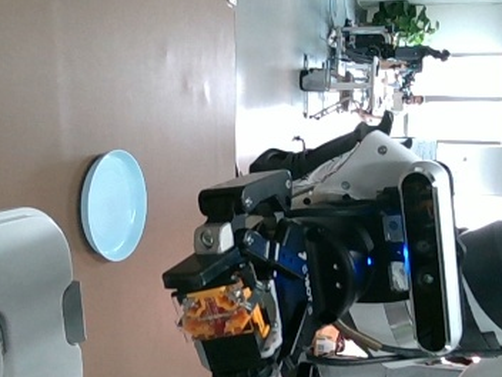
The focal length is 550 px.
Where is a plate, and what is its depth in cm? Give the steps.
Location: (114, 199)
Edge pixels: (113, 152), (113, 260)
Apparent size = 260 - 152 = 108 px
Actual size: about 18.2 cm
Depth = focal length * actual size / apparent size = 550 * 18.2 / 108 = 92.7 cm
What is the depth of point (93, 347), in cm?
90.7
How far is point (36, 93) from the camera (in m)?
0.733
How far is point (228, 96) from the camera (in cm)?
144.8
